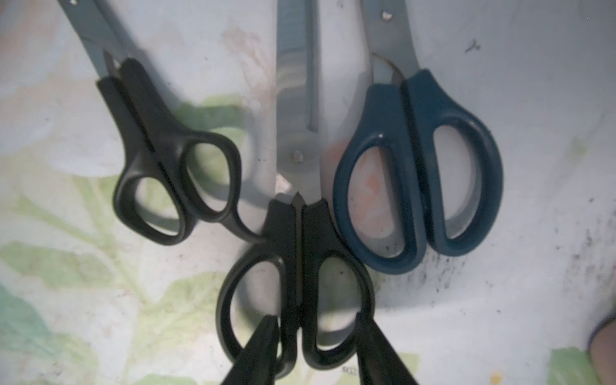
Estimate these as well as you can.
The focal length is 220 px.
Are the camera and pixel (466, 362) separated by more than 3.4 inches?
Yes.

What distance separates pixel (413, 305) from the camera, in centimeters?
10.4 centimeters.

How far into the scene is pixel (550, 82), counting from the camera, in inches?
3.4 inches.

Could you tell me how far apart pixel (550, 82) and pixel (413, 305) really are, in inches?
4.1 inches.

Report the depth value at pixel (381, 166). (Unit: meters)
0.091 meters.

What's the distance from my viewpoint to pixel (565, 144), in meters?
0.092 meters.

